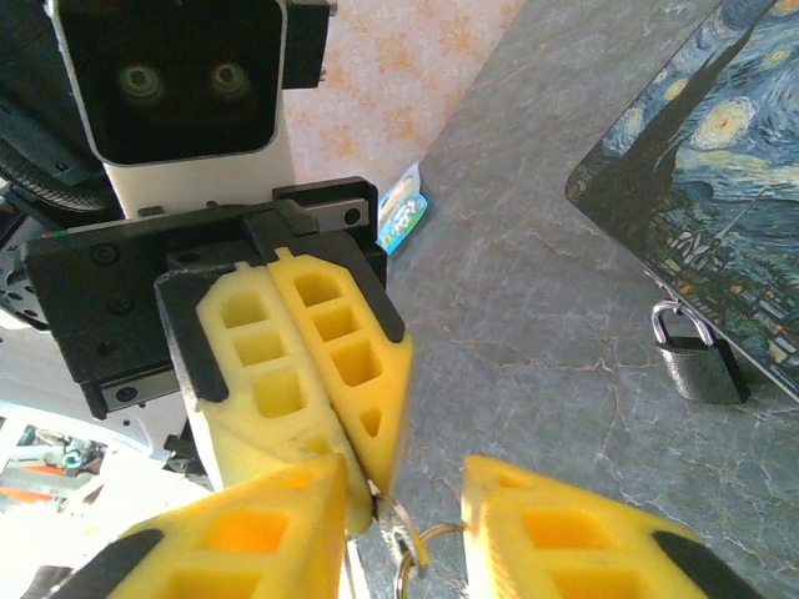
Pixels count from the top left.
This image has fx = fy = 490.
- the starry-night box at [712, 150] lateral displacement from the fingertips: 12.1 cm to the right
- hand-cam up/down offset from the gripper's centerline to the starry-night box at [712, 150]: 4.1 cm up
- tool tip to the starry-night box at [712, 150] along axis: 12.8 cm
